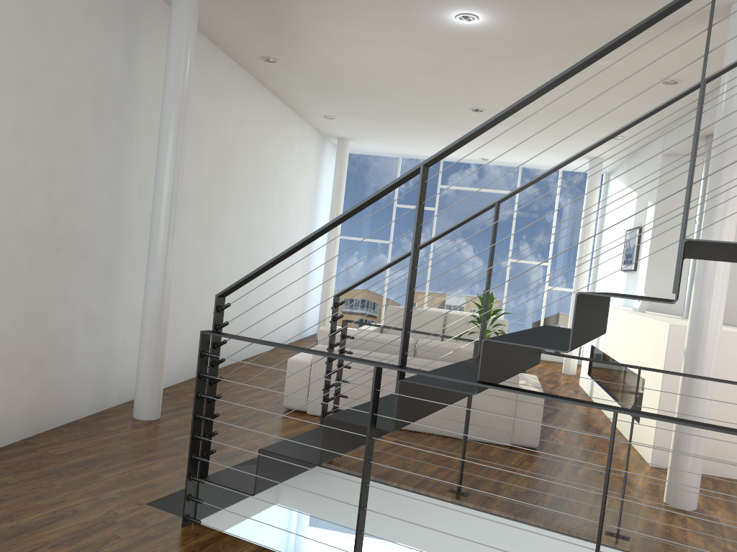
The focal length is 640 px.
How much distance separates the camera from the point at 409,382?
2.05 m

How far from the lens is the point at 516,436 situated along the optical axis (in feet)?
12.5

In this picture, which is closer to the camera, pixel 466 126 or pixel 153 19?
pixel 153 19

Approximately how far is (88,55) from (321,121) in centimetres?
366

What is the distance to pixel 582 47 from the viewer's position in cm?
377

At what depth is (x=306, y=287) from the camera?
24.7 ft

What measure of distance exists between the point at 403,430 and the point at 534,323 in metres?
4.65

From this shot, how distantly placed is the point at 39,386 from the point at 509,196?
93.7 inches

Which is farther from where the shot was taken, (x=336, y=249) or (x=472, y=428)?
(x=336, y=249)

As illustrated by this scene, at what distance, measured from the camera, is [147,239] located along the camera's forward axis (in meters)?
3.90

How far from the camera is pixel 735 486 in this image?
3.51 metres

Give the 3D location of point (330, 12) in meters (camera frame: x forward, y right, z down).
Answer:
(3.65, -0.22, -1.60)

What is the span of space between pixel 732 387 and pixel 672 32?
2.00 metres

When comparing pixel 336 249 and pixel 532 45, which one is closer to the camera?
pixel 532 45

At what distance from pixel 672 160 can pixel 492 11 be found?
2900 millimetres

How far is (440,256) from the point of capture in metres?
8.34

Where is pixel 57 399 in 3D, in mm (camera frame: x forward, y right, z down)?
(3227, -1574, 543)

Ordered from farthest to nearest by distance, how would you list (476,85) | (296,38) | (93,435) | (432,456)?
(476,85) > (296,38) > (432,456) > (93,435)

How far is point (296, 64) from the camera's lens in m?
4.73

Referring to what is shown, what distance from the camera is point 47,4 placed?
2.83 metres

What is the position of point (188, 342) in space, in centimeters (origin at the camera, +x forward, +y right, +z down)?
(463, -130, 36)

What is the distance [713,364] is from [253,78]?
3989 mm

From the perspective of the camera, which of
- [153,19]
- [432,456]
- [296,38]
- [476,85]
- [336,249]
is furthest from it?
[336,249]
